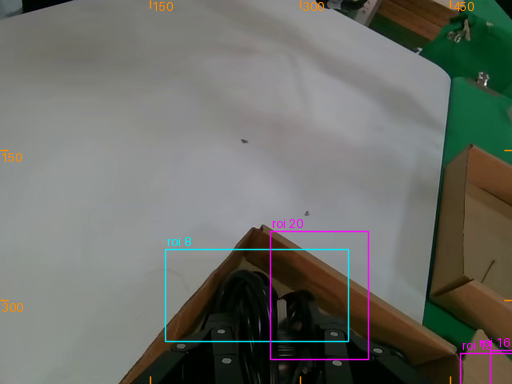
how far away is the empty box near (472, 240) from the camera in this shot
around 39.3 centimeters

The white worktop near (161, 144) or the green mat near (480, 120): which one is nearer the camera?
the white worktop

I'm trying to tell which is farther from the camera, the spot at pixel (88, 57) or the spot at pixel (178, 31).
the spot at pixel (178, 31)

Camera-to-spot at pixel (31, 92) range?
around 33.6 centimeters

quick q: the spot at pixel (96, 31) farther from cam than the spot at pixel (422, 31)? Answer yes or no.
no

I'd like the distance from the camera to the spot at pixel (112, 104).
around 36.0 centimeters

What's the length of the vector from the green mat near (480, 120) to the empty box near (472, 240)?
around 32.7 centimeters

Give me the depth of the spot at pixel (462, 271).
around 29.2 centimeters

